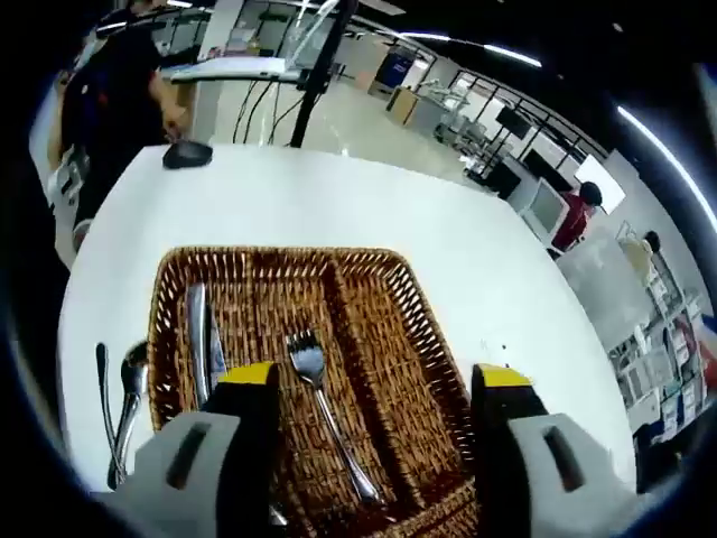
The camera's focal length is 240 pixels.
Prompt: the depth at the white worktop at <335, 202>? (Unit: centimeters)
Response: 37.3 centimeters

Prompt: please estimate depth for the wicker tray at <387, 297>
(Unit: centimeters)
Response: 27.7 centimeters

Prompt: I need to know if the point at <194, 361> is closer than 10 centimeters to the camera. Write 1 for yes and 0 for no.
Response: 0

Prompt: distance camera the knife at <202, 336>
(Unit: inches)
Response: 6.0 inches

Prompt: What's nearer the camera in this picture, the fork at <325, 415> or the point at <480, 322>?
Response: the fork at <325, 415>

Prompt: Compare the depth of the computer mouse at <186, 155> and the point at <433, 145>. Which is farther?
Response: the point at <433, 145>

